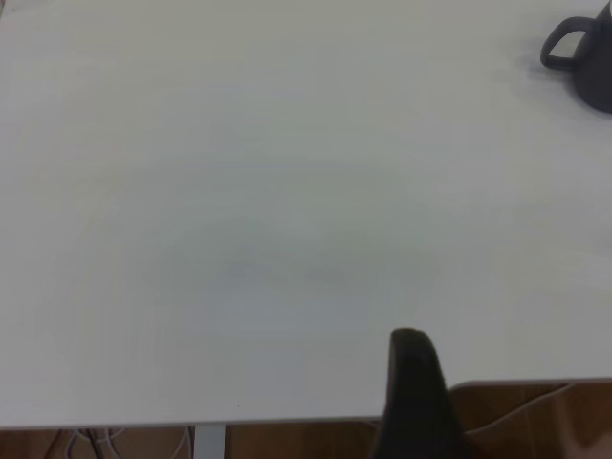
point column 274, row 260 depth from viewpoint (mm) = 510
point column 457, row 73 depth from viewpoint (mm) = 605
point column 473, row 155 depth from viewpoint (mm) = 559
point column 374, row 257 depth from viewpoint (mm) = 511
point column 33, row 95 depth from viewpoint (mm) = 593
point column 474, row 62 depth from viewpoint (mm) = 611
